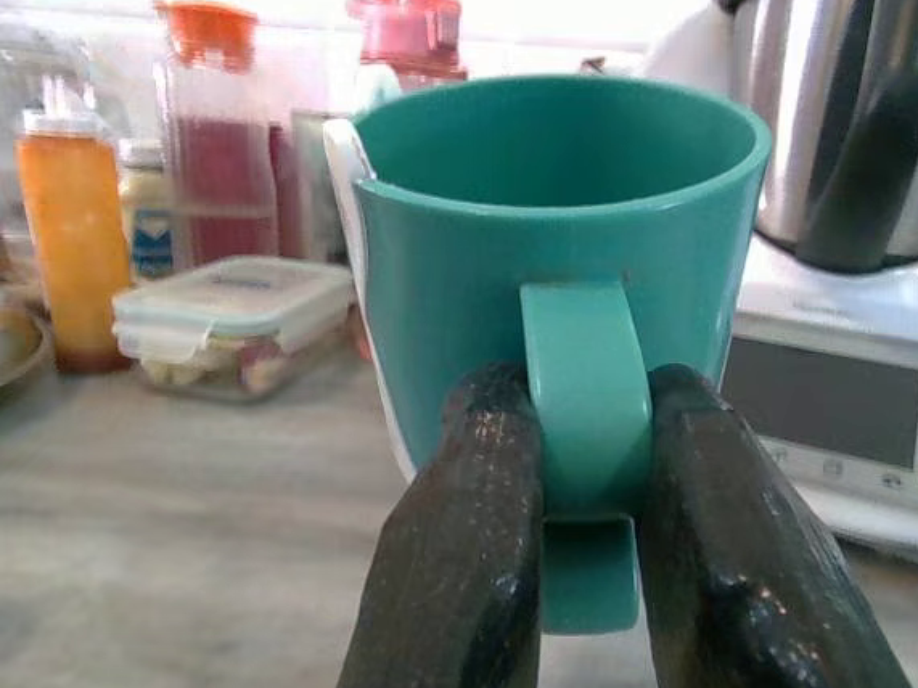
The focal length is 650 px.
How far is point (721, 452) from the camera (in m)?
0.07
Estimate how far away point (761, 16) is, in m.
0.36
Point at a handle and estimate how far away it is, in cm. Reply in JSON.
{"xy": [584, 357], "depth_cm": 8.2}
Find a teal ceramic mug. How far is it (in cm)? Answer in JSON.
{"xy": [555, 225], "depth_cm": 8.8}
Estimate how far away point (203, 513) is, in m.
0.30
